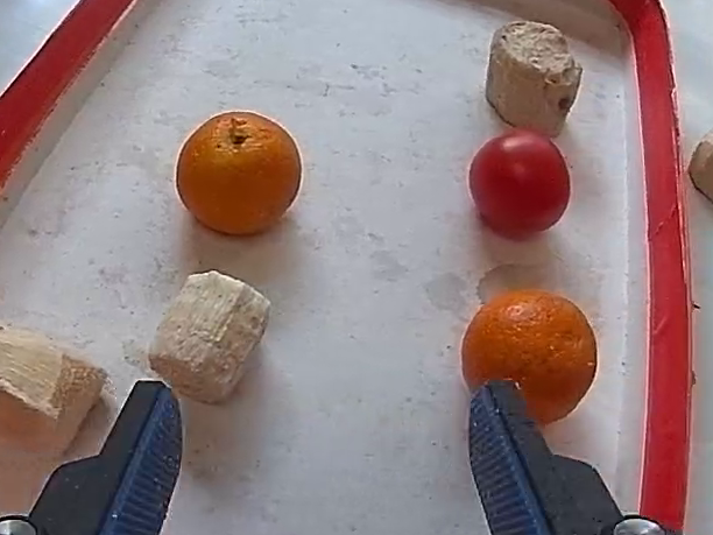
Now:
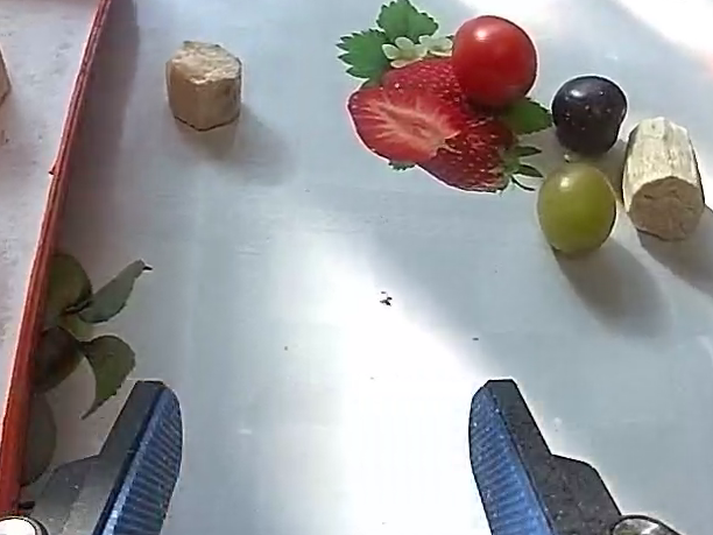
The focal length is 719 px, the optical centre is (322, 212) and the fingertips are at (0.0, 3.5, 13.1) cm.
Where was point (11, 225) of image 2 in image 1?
[590, 243]
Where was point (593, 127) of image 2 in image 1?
out of view
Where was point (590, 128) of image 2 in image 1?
out of view
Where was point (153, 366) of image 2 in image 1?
[706, 385]
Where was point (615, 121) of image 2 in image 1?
out of view
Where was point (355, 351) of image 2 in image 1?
out of view
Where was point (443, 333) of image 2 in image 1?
out of view
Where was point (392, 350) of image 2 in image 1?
out of view
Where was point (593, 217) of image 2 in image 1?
out of view
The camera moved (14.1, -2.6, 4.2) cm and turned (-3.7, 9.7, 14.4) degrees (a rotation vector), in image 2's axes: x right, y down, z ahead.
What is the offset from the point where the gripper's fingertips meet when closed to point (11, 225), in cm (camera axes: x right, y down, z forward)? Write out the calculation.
Same point in image 1: (590, 243)
Lens distortion: too large to triangulate
Estimated depth ≈ 19.8 cm
Right of the camera ≈ -9.2 cm
Down from the camera ≈ 0.4 cm
From the fingertips = (right, down, depth) - fingertips = (-9.2, 0.4, 19.8) - (0.0, 3.5, 13.1) = (-9.2, -3.1, 6.7) cm
If I closed now, would that point be between the fingertips? no
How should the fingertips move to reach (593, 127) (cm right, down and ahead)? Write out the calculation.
Same point in image 1: out of view, so can't triangulate
Estimated depth ≈ 23.3 cm
Right of the camera ≈ 9.3 cm
Down from the camera ≈ -2.9 cm
From the fingertips = (right, down, depth) - fingertips = (9.3, -2.9, 23.3) - (0.0, 3.5, 13.1) = (9.3, -6.4, 10.2) cm
If I closed now, would that point be between the fingertips? no
